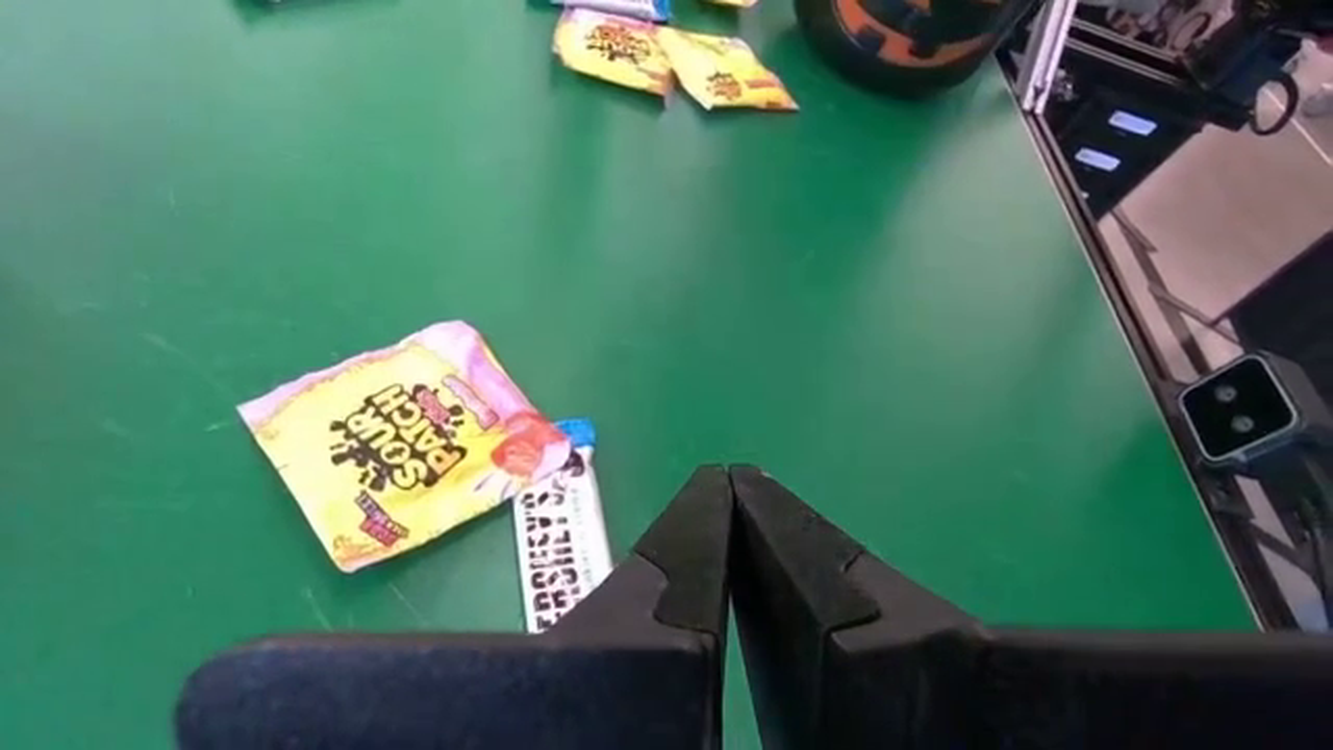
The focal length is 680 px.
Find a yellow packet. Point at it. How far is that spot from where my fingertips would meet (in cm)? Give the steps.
Where the fingertips would meet: pixel (733, 498), depth ≈ 11.0 cm
Yellow packet: pixel (407, 436), depth ≈ 21.6 cm
Ahead = object depth − fingertip depth = 21.6 − 11.0 = 10.6 cm
Right of the fingertips ≈ -9.5 cm
Down from the fingertips ≈ -0.1 cm
Distance = √(ahead² + right² + down²) = √(10.6² + (-9.5)² + (-0.1)²) = 14.2 cm
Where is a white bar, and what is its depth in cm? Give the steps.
Position in the image: (557, 546)
Opposite edges: (514, 531), (603, 520)
Apparent span = √((603 − 514)² + (531 − 520)²) = 90 px
Actual span ≈ 2.8 cm
Depth = focal length × actual span ÷ apparent span = 680 × 2.8 ÷ 90 = 21.2 cm
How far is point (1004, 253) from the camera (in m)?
0.399
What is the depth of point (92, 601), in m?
0.176
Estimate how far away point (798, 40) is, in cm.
48.3
